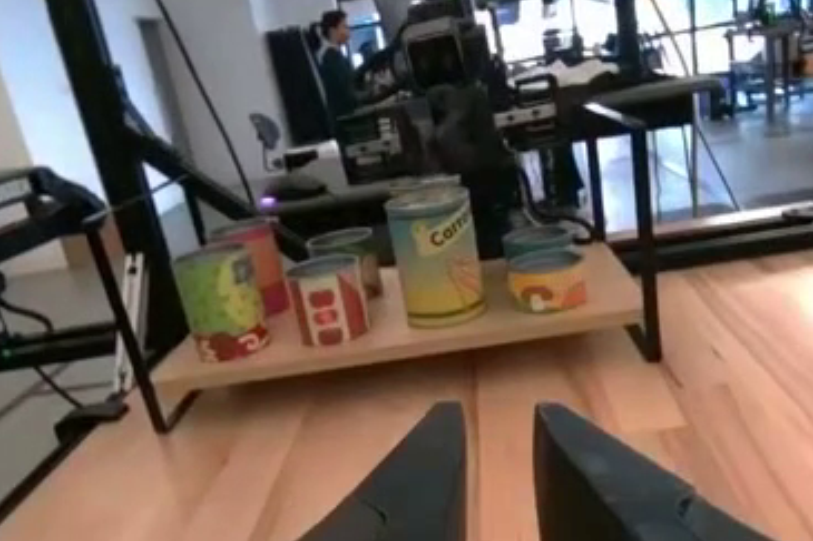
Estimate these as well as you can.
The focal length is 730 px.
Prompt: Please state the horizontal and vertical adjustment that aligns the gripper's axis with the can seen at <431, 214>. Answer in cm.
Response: left 1.5 cm / down 7.2 cm

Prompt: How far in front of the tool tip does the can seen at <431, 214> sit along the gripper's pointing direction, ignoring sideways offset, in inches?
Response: 17.3 in

